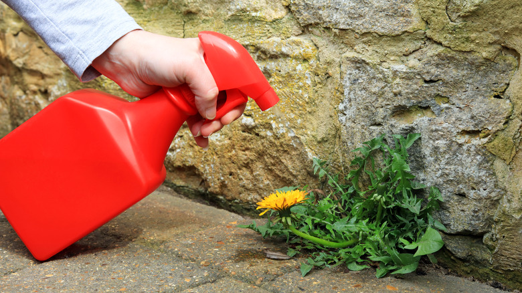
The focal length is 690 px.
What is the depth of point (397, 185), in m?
0.84
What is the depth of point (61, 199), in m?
0.81
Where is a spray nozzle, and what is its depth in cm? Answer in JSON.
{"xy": [229, 77], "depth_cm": 79.0}
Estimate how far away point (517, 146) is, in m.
0.78
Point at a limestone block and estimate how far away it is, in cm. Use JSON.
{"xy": [440, 121], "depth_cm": 82.3}
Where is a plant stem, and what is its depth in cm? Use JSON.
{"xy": [322, 240], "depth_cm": 82.3}
